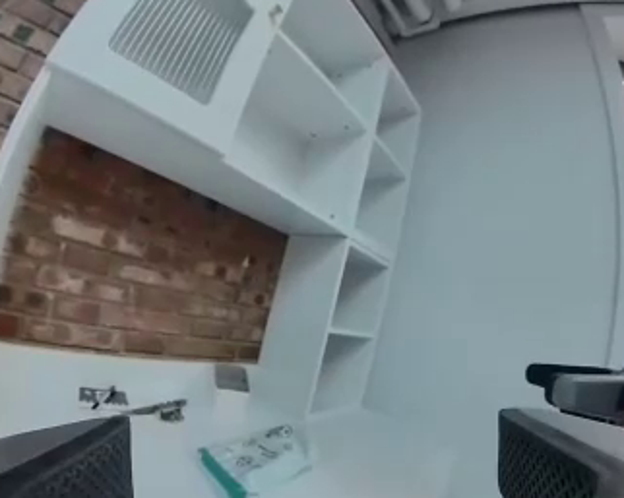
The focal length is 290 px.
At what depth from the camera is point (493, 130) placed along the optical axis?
1048 mm

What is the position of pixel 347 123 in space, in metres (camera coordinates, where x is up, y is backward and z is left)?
(0.364, -0.815, -0.101)

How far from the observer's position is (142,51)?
0.361 m

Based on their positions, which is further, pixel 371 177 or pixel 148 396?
pixel 371 177

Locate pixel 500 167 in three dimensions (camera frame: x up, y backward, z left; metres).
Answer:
(0.319, -0.987, -0.709)

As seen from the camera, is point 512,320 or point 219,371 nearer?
point 219,371

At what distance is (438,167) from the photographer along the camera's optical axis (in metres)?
1.140

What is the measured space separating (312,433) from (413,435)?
0.340 meters

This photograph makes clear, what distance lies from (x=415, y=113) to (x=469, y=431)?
1.184 m

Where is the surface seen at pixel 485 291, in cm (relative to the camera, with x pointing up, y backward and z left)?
(-13.6, -89.1, -58.1)

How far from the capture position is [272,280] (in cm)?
100.8

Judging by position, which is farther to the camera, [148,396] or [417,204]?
[417,204]

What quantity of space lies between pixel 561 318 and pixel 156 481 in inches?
42.77

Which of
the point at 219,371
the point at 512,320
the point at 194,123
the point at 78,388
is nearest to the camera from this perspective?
the point at 194,123

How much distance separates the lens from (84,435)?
7.4cm

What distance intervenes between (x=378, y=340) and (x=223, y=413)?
0.631 m

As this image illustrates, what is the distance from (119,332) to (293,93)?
75.2 cm

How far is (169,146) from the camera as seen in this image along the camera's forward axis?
0.473 m

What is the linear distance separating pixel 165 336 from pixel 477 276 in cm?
99.3

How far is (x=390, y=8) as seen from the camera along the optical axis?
124.3 cm

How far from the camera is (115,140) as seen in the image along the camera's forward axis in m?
0.484

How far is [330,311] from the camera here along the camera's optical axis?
748 millimetres

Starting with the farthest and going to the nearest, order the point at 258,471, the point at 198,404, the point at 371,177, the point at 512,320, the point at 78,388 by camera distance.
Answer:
the point at 371,177 → the point at 512,320 → the point at 198,404 → the point at 78,388 → the point at 258,471
